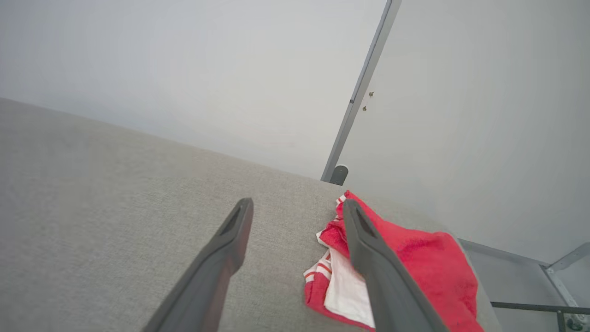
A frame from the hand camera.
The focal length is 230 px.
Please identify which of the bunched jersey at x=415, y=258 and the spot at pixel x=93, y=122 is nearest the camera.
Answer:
The bunched jersey at x=415, y=258.
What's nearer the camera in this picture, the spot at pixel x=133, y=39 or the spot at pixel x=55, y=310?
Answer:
The spot at pixel x=55, y=310.
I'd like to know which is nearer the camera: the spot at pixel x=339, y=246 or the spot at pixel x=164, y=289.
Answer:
The spot at pixel x=164, y=289.
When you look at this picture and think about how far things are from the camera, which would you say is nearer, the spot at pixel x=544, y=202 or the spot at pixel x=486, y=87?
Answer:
The spot at pixel x=486, y=87.
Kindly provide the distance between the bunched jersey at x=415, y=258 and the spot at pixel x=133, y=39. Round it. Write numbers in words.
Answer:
Seventy centimetres.
